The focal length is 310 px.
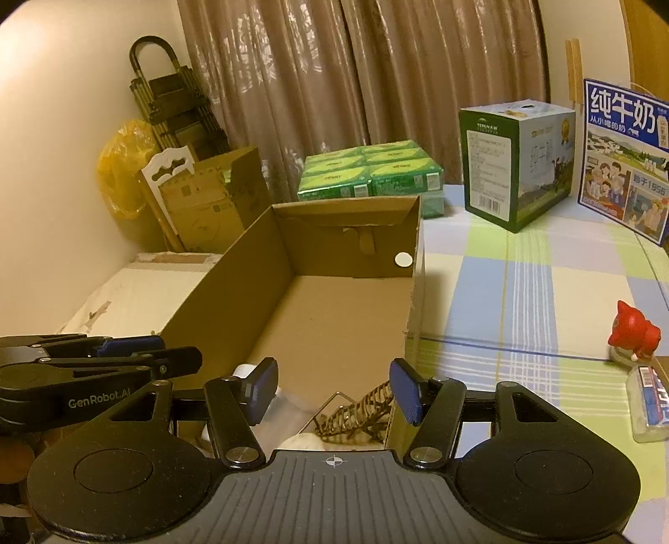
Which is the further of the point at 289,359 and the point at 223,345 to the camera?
the point at 289,359

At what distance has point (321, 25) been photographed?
1.108m

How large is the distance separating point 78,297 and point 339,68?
1.716 metres

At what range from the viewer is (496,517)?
1.44 inches

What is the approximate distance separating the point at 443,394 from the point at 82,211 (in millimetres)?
1686

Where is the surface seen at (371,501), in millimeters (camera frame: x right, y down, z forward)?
(6, 37, 45)

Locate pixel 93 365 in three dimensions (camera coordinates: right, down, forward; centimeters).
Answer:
(-11.8, 3.7, 11.6)

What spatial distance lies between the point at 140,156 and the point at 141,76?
0.593 metres

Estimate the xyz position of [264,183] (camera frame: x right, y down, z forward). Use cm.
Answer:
(-30.3, -45.7, 126.5)

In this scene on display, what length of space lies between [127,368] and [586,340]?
17.40 inches

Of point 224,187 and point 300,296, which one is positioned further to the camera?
point 224,187

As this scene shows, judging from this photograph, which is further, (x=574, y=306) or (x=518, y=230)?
(x=518, y=230)

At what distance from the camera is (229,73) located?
1439 mm

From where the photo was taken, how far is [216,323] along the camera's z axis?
0.331 metres

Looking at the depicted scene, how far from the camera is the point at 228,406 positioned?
3.06 inches

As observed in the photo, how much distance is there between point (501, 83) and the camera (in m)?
0.997

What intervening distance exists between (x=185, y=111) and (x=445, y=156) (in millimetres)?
1499

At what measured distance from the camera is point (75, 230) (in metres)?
1.102

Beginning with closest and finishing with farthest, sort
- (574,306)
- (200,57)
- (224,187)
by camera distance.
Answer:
1. (574,306)
2. (224,187)
3. (200,57)

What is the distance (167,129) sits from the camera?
55.02 inches

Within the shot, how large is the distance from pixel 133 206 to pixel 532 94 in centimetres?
192.8

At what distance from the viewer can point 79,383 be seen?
9.0cm

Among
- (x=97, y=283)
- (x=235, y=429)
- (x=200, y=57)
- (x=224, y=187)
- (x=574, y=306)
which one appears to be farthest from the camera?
(x=200, y=57)
